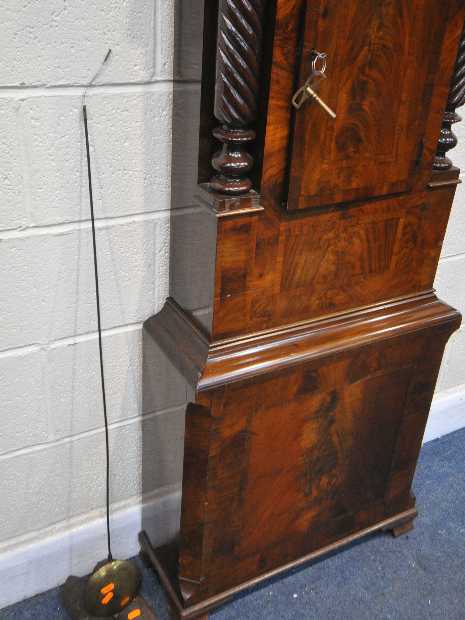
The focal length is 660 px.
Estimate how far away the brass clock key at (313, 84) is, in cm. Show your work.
Opposite edges: (312, 49), (334, 118)
Actual size ≈ 11.2 cm
Apparent size = sqrt((334 - 312)^2 + (118 - 49)^2) = 72 px
Distance = focal length * actual size / apparent size = 660 * 11.2 / 72 = 102.7 cm
